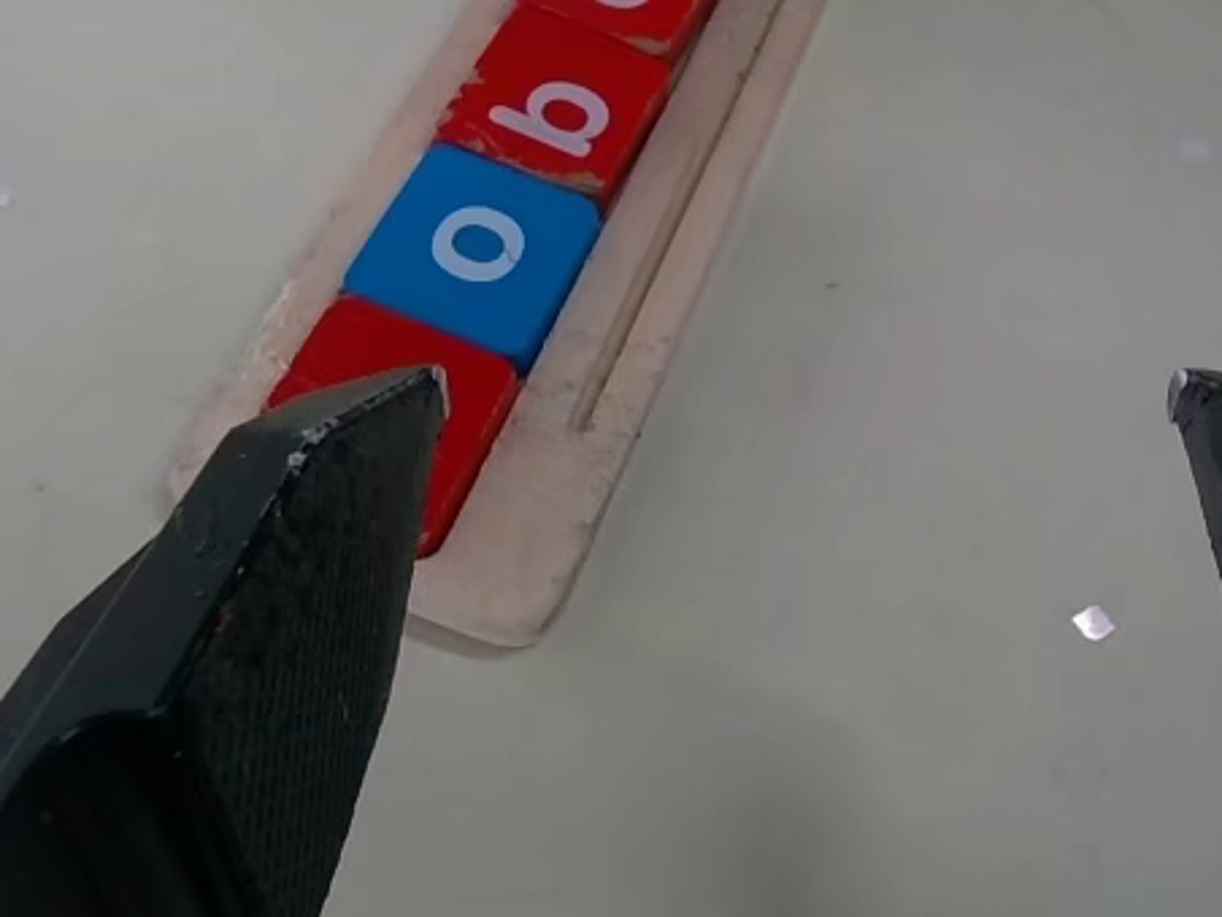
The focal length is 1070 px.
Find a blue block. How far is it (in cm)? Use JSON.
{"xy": [482, 244], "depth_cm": 16.8}
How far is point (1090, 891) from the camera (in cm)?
13.9
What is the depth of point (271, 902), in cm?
6.5
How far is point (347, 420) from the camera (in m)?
0.079
